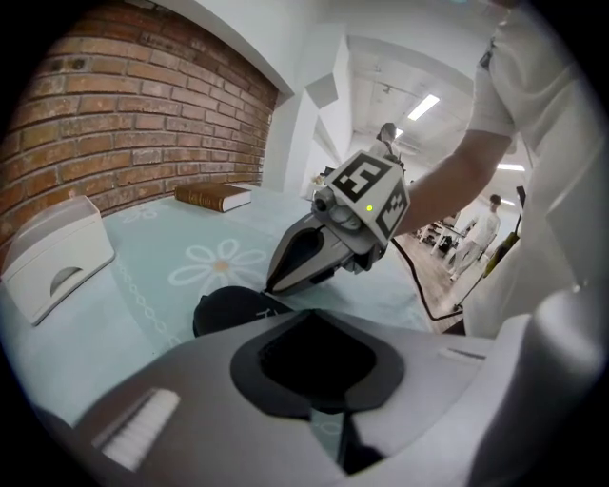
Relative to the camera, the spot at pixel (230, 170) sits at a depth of 714 mm.
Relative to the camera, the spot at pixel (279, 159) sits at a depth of 939 mm.
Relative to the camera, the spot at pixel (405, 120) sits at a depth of 2909 mm.
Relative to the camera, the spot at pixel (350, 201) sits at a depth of 142 mm.
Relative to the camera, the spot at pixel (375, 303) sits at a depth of 215 mm.
